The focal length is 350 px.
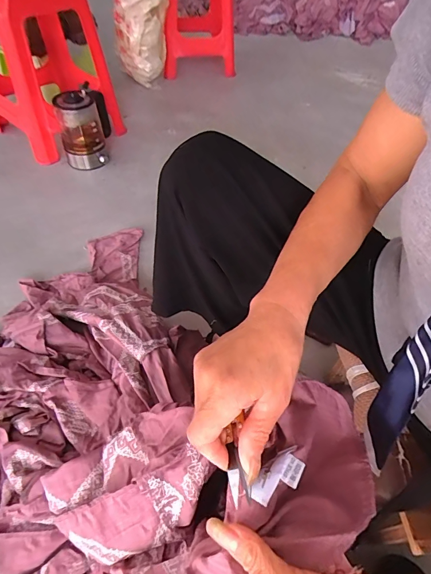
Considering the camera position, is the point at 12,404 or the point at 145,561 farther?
the point at 12,404

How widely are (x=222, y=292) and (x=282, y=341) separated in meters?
0.267

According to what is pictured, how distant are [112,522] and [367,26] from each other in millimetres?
2565

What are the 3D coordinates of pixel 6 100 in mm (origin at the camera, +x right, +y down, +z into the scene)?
(-618, -552, 1045)

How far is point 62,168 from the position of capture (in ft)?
3.712

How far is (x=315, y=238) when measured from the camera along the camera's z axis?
1.029ft

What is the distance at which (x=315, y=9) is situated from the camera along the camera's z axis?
2.077m

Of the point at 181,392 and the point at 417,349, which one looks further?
the point at 181,392

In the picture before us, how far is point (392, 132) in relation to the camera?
11.17 inches

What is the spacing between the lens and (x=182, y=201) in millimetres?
398

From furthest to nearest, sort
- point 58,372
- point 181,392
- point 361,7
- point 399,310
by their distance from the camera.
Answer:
point 361,7 > point 58,372 > point 181,392 > point 399,310

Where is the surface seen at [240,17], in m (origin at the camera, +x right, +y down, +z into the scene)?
(0.149, -1.616, 2.117)

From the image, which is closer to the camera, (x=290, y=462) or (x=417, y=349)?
(x=417, y=349)

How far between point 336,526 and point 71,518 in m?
0.290

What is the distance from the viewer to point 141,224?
1.019 meters

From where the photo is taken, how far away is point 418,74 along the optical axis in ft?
0.772

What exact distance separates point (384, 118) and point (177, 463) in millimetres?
347

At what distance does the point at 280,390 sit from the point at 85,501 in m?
0.288

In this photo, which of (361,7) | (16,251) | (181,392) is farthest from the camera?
(361,7)

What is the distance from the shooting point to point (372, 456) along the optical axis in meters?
0.293

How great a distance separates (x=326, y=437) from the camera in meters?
0.321

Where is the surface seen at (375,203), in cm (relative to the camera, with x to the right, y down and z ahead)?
(16.7, -8.8, 36.9)

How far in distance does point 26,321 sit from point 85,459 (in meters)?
0.348
